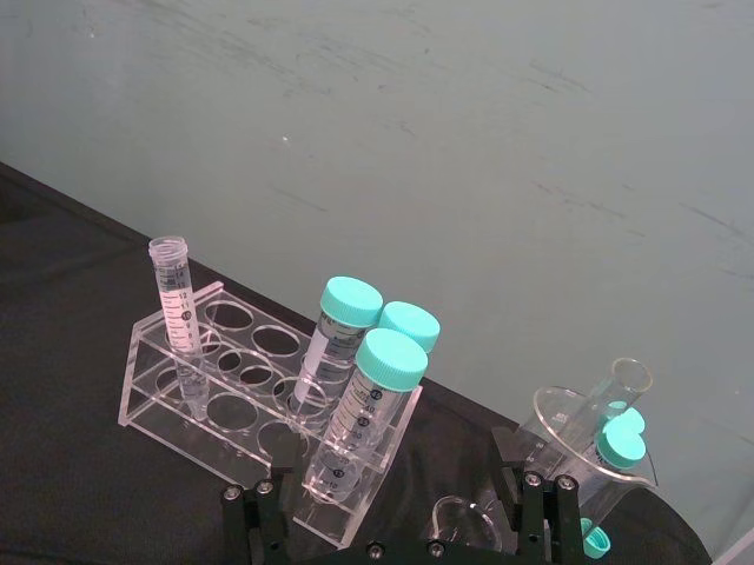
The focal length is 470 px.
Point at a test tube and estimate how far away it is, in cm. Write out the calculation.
Pixel: (169, 252)
Edges: (167, 331), (197, 325)
Apparent size = sqrt((197 - 167)^2 + (331 - 325)^2) = 31 px
Physical size ≈ 1.6 cm
Depth = focal length * physical size / apparent size = 470 * 1.6 / 31 = 24.3 cm
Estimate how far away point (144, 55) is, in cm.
77.3
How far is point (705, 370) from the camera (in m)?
0.680
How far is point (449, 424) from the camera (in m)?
0.372
